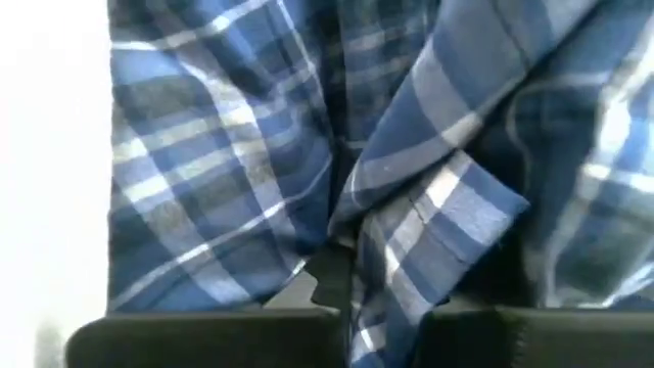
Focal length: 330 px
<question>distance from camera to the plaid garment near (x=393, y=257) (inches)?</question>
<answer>That's 2.8 in.</answer>
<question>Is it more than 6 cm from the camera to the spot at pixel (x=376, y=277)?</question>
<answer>Yes</answer>
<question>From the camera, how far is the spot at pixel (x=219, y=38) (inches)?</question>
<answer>3.7 in or so.</answer>
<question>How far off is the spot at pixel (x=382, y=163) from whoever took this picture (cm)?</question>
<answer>That's 7.5 cm.</answer>
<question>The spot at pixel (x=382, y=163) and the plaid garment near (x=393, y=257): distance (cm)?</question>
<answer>It comes to 2.1 cm.</answer>
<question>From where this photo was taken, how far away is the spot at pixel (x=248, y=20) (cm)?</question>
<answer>About 9.5 cm.</answer>
